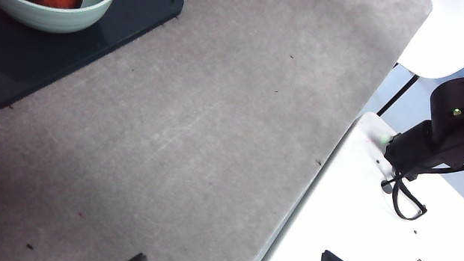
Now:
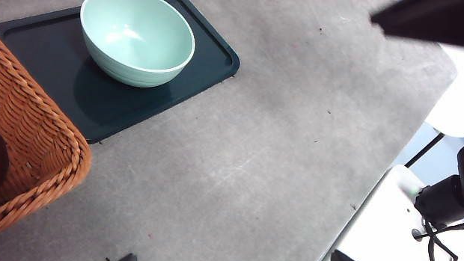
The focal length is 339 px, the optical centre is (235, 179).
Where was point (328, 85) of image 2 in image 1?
[291, 25]
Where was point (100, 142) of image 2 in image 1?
[11, 106]
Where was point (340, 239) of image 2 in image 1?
[305, 198]
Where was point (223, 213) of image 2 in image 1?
[170, 181]
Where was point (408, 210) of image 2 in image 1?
[377, 161]
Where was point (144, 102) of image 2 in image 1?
[64, 53]
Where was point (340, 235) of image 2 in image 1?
[305, 194]
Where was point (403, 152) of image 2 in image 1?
[373, 98]
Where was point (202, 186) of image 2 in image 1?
[143, 151]
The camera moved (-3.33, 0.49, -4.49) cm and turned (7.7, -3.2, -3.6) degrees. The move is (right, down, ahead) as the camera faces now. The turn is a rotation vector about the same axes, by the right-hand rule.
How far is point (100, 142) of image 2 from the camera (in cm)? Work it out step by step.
Match in image 1: (11, 106)
Lens distortion: small
Corrected for the turn = (11, 106) rotated by (-7.7, 3.2, 3.6) degrees = (45, 142)
Parallax in x = 45 - 100 = -55 px
Pixels from centre = 45 - 235 = -190 px
Depth = (focal length * move right - pixels from centre * move ahead) / parallax = (339 * (-3.33) - (-190) * (-4.49)) / (-55) = (-1128.87 - 853.1) / (-55) = -1981.97 / (-55) = 36.0 cm
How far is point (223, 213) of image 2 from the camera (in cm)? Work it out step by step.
Match in image 1: (170, 181)
Lens distortion: small
Corrected for the turn = (170, 181) rotated by (-7.7, 3.2, 3.6) degrees = (188, 223)
Parallax in x = 188 - 223 = -35 px
Pixels from centre = 188 - 235 = -47 px
Depth = (focal length * move right - pixels from centre * move ahead) / parallax = (339 * (-3.33) - (-47) * (-4.49)) / (-35) = (-1128.87 - 211.03) / (-35) = -1339.9 / (-35) = 38.3 cm
